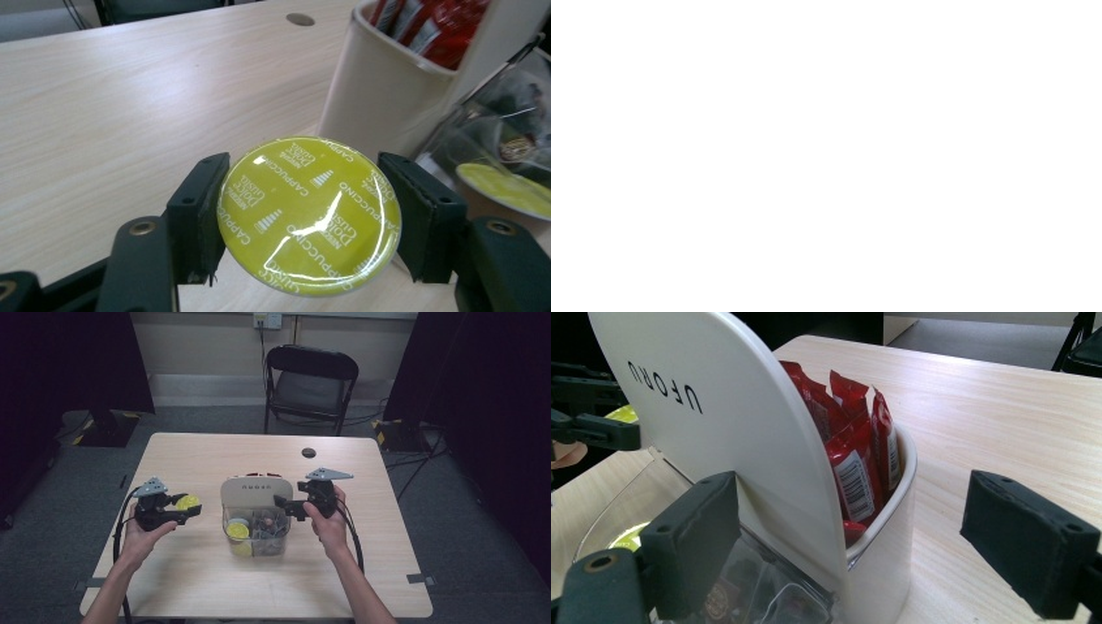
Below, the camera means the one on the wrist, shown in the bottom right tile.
Seen from the camera, pixel (x=1002, y=333) lies at a depth of 162.7 cm.
The distance from the camera to pixel (x=1029, y=577) comes out to 6.8 cm.
The vector from pixel (x=809, y=354) to the red sachets near (x=858, y=457) has a length of 48.4 cm.
Seen from the camera, the red sachets near (x=858, y=457) lie at a depth of 10.8 cm.
